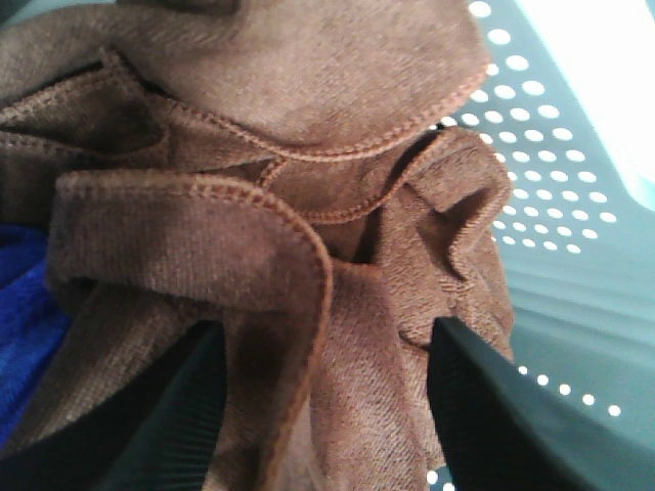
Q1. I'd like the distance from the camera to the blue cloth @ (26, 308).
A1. 114 mm

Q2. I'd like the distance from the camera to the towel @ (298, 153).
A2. 145 mm

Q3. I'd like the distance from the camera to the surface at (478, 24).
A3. 137 mm

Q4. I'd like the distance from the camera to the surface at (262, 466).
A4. 78 mm

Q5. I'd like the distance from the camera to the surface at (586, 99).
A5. 145 mm

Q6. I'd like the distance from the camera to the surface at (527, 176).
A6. 189 mm

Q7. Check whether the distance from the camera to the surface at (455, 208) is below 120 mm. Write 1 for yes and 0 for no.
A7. 0

